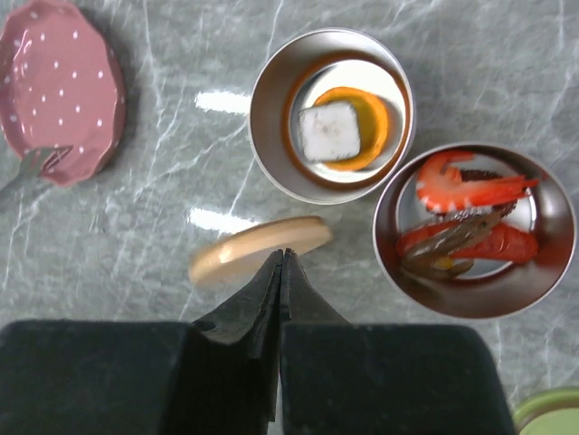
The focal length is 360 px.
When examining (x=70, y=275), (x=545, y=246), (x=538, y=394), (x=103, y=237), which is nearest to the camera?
(x=545, y=246)

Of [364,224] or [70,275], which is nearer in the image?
[364,224]

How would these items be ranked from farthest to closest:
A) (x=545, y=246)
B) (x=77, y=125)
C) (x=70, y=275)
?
(x=70, y=275), (x=77, y=125), (x=545, y=246)

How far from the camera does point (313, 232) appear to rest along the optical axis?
242 mm

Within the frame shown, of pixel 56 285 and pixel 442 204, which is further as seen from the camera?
pixel 56 285

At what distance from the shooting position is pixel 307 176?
0.303 metres

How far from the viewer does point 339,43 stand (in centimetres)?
24.4

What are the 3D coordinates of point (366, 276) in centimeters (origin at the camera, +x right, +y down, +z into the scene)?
(6.3, 5.4, 31.7)

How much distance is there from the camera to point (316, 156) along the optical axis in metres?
0.258

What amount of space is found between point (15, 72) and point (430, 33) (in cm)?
45.7

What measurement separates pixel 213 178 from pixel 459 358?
13.45 inches

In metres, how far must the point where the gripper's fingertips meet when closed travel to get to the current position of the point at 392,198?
0.145

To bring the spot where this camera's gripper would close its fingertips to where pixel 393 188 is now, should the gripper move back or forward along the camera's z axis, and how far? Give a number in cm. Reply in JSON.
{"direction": "forward", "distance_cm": 10.3}

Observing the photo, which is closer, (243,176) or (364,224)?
(364,224)

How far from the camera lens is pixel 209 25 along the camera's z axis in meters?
0.326

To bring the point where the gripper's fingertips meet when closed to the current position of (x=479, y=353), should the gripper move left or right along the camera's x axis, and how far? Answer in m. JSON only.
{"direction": "right", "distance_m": 0.022}

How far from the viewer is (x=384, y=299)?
0.315 metres

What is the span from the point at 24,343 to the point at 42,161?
1.581 feet

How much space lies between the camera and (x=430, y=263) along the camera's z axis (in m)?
0.257

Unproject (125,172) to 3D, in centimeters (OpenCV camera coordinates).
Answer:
(-19.2, -4.8, 39.7)

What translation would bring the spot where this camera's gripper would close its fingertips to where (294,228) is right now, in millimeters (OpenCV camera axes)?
(4, -10, 88)

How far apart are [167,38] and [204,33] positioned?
42 millimetres

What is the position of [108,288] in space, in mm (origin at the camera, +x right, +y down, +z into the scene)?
(-236, 91, 444)

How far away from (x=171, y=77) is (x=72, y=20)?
5.05 inches

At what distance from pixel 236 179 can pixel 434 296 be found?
0.204m

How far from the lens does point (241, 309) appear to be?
0.086 m

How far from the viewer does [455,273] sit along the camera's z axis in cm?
26.5
